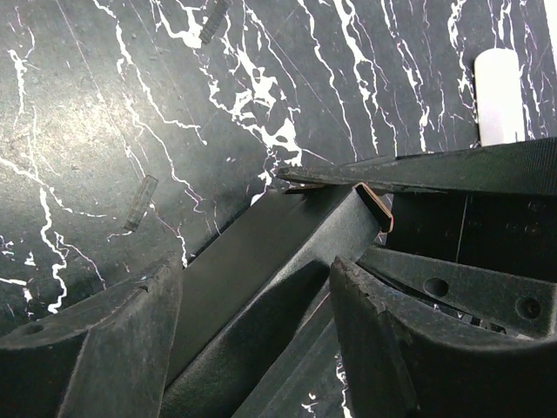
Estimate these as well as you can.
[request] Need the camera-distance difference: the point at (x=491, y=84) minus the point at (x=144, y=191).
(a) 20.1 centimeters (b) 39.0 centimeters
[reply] a
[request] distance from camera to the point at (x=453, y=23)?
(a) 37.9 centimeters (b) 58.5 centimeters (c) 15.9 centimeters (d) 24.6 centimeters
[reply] a
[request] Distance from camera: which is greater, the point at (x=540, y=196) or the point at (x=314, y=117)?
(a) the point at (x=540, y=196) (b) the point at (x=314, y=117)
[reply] b
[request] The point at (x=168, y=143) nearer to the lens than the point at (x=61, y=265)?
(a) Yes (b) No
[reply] b
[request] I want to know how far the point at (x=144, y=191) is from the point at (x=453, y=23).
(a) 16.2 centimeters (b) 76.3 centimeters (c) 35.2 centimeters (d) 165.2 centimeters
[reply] c
